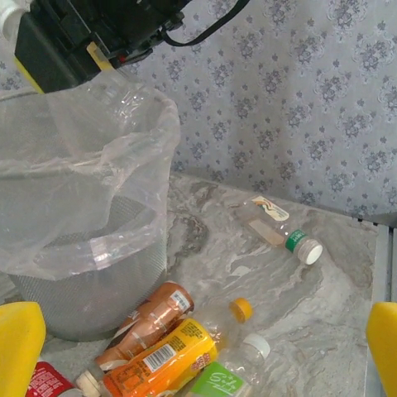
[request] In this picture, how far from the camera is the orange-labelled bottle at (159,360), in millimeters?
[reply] I'd say 355 mm.
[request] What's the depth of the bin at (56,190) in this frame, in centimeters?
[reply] 26.7 cm, roughly.
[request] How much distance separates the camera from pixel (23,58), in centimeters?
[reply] I'd estimate 25.4 cm.
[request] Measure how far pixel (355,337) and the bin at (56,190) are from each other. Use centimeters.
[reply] I get 42.5 cm.
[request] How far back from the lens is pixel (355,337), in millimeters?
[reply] About 441 mm from the camera.
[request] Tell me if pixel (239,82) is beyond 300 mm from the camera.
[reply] yes
